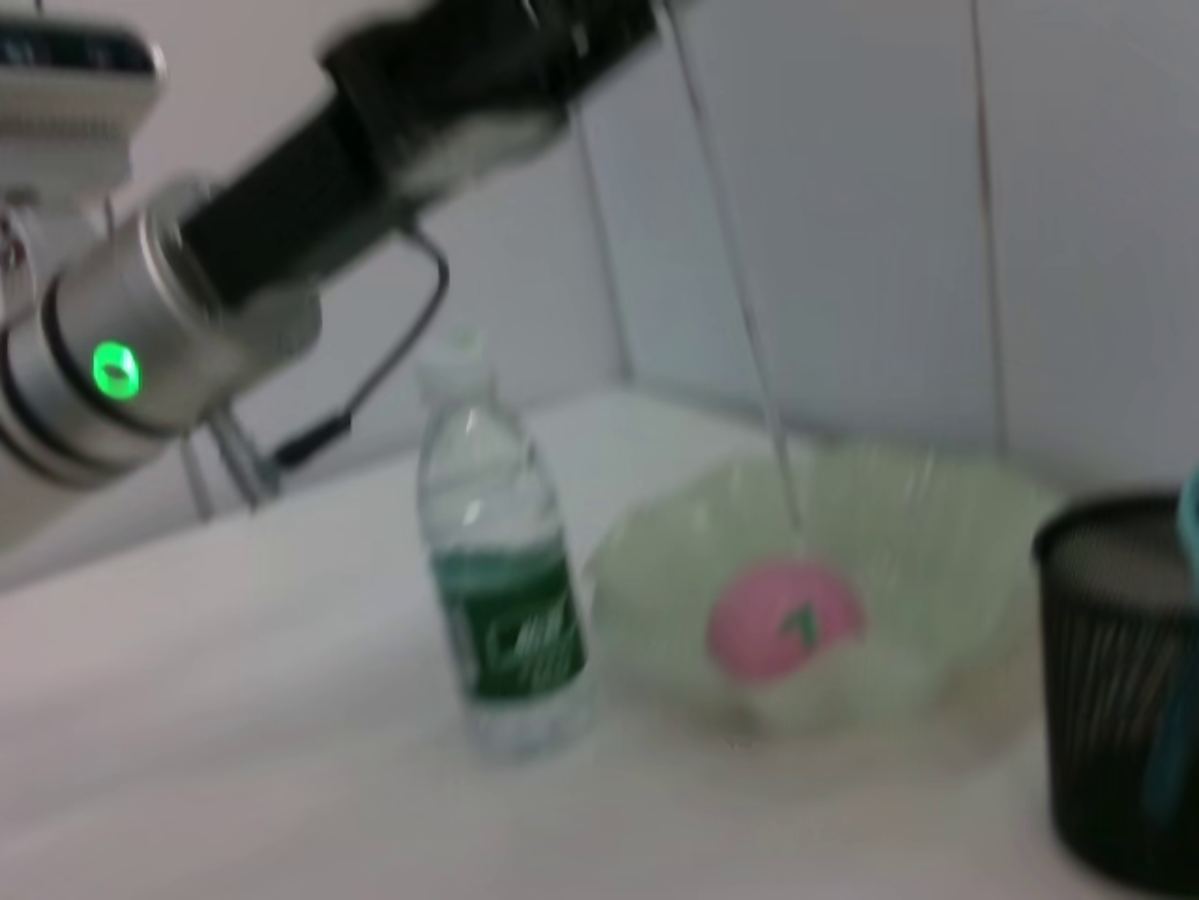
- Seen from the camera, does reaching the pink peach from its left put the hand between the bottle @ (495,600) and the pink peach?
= yes
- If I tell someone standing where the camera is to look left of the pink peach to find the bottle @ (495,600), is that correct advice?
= yes
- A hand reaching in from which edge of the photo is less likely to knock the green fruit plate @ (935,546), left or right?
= left
